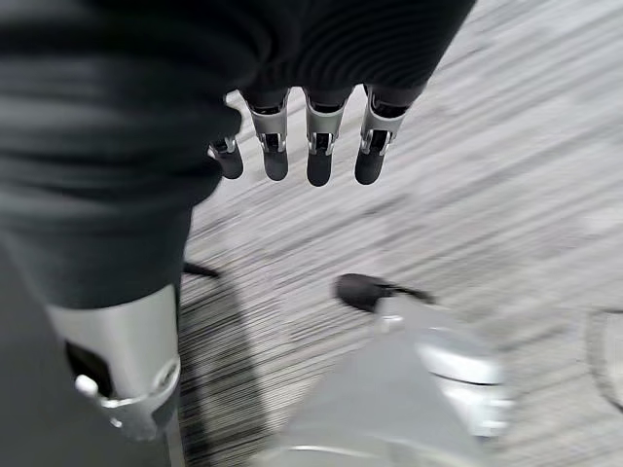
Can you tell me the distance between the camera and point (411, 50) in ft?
0.265

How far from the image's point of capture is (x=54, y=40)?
0.132ft

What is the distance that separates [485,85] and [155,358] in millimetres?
763

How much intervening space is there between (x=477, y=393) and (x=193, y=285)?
0.652 meters

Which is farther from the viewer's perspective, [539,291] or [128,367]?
[539,291]

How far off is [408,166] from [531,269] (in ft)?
0.947

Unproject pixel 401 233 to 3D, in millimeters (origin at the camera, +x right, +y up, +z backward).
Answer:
(209, 30, -611)

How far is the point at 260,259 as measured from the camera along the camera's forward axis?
70.6 centimetres

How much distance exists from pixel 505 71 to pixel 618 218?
1.111 feet

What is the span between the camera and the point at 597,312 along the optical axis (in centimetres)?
48.6

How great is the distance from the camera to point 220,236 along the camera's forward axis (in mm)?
755

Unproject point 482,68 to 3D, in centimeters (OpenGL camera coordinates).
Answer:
(37.4, 36.4, -61.8)

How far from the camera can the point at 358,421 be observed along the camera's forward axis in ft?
0.490

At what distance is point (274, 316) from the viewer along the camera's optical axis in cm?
66.7

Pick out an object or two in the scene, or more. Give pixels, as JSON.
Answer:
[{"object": "striped grey floor", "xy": [506, 195]}]

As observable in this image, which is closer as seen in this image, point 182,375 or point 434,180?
point 434,180

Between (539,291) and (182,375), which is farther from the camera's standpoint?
(182,375)

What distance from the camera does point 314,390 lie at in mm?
180
